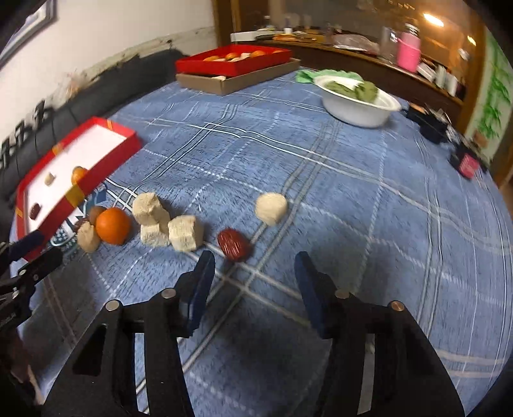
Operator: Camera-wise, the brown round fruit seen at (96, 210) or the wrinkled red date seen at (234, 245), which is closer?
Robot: wrinkled red date
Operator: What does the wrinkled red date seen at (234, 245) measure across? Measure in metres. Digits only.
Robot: 0.019
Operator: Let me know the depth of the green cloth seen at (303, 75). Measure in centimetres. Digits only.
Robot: 39.4
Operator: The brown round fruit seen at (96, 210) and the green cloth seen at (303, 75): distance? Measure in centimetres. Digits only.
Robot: 49.6
